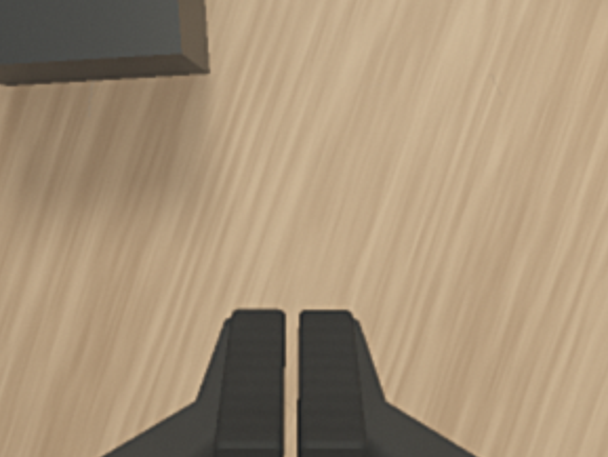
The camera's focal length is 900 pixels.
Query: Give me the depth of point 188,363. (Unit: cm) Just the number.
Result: 21.4
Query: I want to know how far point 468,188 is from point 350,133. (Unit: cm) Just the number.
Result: 3.0
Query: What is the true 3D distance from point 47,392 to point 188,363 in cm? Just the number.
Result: 3.4
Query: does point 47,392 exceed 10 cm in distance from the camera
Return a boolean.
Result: true
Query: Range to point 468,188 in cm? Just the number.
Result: 21.0
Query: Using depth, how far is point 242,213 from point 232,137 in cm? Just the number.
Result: 1.8
